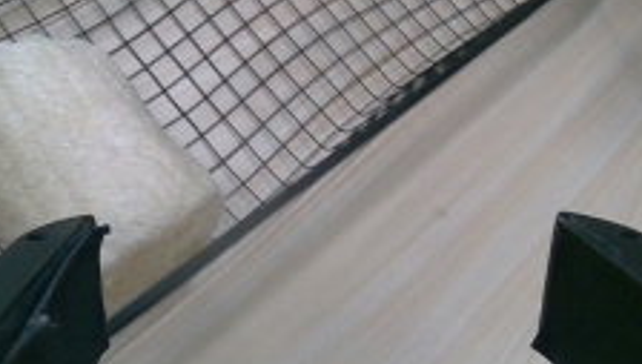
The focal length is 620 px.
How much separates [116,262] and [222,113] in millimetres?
115

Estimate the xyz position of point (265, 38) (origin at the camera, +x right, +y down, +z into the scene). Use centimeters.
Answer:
(-2.6, -6.4, 28.3)

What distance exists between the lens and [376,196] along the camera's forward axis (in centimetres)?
28.0

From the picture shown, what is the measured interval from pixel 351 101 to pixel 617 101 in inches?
6.50

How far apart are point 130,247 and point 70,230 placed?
0.077m

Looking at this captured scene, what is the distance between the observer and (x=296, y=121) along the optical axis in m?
0.275

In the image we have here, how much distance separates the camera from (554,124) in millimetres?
336

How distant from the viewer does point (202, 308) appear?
23.3 centimetres

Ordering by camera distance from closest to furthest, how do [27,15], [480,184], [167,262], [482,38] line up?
[167,262]
[27,15]
[480,184]
[482,38]

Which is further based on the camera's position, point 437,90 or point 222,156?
point 437,90

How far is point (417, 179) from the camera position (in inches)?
11.47

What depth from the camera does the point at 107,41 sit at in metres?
0.253

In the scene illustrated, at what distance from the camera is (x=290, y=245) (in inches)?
10.09

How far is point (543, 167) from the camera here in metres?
0.323

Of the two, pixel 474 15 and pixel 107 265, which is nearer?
pixel 107 265

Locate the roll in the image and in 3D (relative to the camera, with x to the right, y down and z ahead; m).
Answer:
[73,164], at (-0.068, -0.005, 0.166)

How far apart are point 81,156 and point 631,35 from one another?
335 millimetres

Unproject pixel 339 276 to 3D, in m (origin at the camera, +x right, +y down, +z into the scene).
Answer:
(0.007, 0.040, 0.260)
